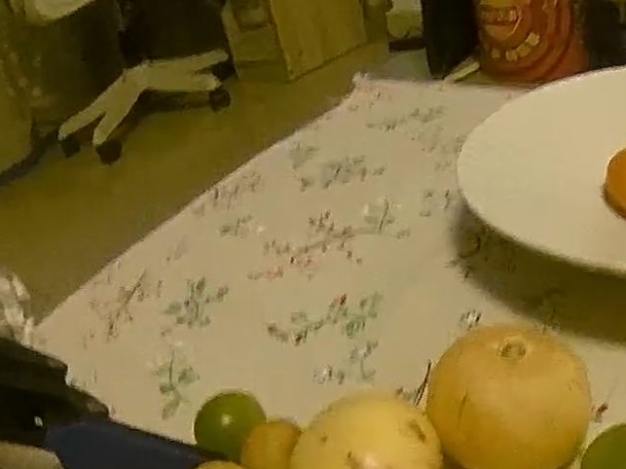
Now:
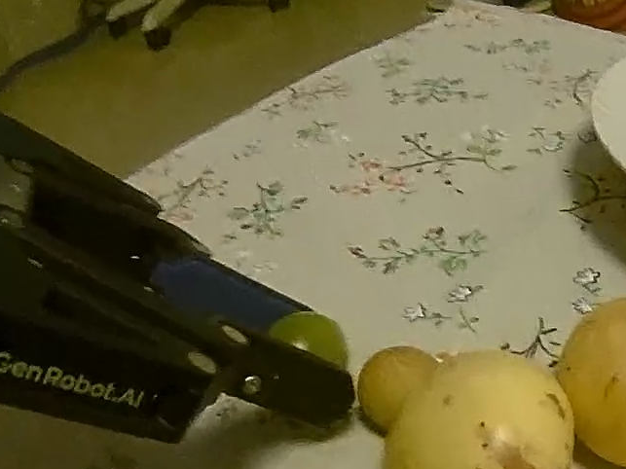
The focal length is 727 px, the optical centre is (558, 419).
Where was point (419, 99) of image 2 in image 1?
[324, 182]
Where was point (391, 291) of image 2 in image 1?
[302, 359]
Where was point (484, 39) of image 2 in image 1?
[384, 116]
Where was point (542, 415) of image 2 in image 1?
[401, 440]
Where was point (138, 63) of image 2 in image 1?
[92, 177]
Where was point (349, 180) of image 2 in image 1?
[265, 266]
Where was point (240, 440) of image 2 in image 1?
out of view
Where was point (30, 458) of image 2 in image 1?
out of view
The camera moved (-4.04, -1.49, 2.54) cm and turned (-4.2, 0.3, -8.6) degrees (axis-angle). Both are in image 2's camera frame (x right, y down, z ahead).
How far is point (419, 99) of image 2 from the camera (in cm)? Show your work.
Match in image 1: (324, 182)
Lens distortion: too large to triangulate
Depth ≈ 35.7 cm
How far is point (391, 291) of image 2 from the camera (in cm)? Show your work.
Match in image 1: (302, 359)
Lens distortion: too large to triangulate
Depth ≈ 26.0 cm
